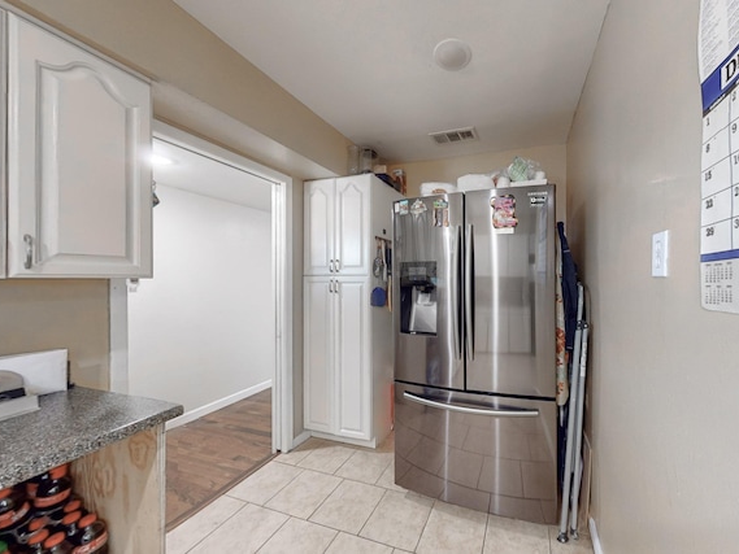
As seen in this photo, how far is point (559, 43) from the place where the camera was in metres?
1.69

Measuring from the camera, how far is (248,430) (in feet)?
10.2

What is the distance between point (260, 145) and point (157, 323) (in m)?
2.08

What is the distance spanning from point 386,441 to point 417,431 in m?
0.89

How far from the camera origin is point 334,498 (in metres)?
2.07

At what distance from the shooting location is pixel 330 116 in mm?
2479

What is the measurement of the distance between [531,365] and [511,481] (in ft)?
2.08

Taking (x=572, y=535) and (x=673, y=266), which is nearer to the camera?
(x=673, y=266)

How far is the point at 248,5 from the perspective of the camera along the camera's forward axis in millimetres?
1512

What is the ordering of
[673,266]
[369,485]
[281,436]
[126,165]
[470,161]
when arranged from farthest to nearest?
1. [470,161]
2. [281,436]
3. [369,485]
4. [126,165]
5. [673,266]

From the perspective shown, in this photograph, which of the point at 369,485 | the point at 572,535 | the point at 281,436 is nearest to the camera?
the point at 572,535

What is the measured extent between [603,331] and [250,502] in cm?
217

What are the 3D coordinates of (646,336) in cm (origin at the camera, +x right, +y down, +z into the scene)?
(87, 19, 105)

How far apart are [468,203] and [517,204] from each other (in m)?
0.26

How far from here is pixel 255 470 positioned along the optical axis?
241 centimetres

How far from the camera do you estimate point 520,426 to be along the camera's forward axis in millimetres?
1779

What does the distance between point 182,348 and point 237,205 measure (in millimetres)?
1689

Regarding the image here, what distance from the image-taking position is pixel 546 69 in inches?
74.7

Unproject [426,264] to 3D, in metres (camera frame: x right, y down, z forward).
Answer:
(0.35, -0.08, 2.04)

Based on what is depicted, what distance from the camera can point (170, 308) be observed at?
3307 mm

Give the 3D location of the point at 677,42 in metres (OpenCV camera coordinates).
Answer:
(0.76, -0.58, 0.83)

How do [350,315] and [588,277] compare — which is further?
[350,315]
